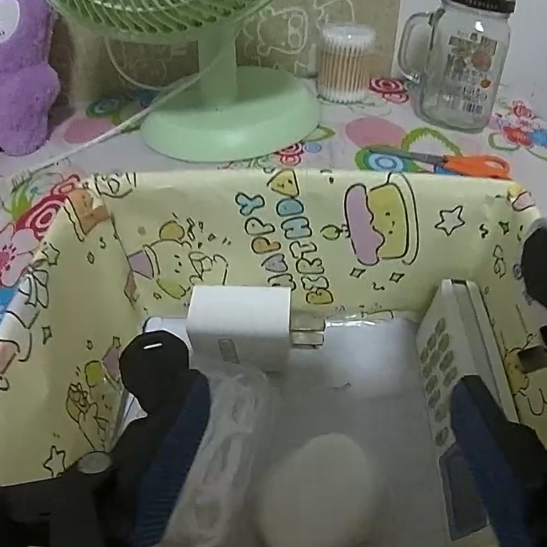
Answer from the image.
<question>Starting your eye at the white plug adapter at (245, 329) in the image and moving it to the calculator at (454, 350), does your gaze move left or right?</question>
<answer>Right</answer>
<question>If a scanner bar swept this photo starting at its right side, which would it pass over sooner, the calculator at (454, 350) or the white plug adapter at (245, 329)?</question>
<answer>The calculator</answer>
